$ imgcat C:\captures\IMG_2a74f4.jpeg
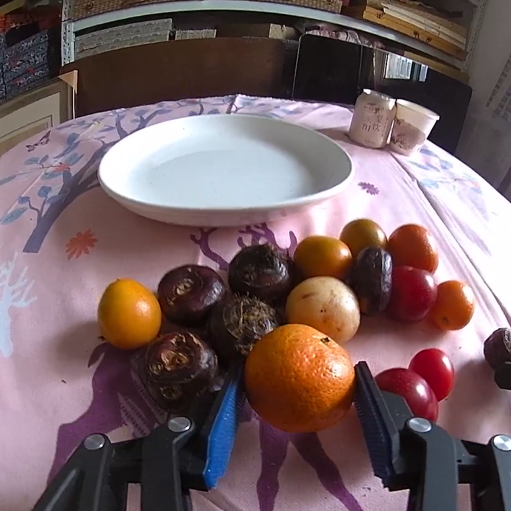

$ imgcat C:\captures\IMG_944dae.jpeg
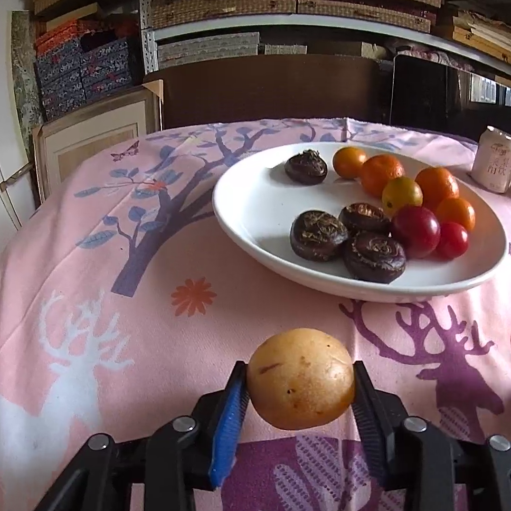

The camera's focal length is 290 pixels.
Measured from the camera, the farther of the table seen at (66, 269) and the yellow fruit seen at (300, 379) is the table.
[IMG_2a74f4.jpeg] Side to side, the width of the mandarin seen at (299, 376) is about 4.3 cm.
